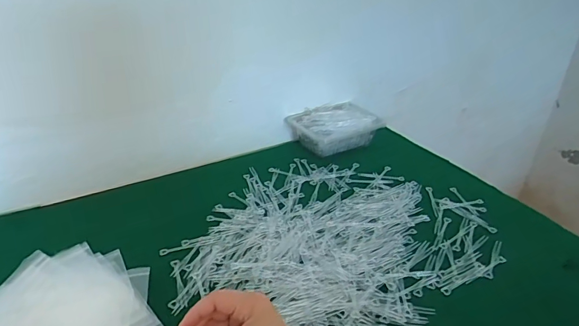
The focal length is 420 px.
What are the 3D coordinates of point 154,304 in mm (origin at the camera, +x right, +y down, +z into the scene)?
(-166, 174, 517)

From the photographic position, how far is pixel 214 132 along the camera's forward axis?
2.644 feet

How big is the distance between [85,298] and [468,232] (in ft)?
1.778

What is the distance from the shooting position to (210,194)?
0.710 m

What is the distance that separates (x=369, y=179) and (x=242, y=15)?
39.7 centimetres

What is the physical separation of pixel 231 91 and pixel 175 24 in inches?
6.29

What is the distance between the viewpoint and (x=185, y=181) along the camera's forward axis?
73.9cm

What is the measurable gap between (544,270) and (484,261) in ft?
0.663

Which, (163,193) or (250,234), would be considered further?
(163,193)

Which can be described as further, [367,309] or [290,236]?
[290,236]

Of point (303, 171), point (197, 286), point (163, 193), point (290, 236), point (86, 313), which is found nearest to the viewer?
point (86, 313)

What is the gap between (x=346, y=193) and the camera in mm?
725

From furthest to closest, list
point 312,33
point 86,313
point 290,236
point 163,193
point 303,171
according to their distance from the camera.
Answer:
point 312,33, point 303,171, point 163,193, point 290,236, point 86,313

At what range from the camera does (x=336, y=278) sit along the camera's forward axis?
545mm

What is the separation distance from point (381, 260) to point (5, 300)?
0.472 m

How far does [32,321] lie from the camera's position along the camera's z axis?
0.478 m

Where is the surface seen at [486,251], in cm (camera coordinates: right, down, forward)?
(28.6, 12.8, 59.7)

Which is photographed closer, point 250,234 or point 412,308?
point 412,308

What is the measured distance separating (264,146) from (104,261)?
386mm

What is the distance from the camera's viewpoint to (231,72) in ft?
2.649

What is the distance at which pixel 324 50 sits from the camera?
2.925ft

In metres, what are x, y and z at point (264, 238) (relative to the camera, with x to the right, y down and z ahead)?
(-0.036, 0.110, 0.612)

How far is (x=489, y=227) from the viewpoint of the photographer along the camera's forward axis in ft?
2.131
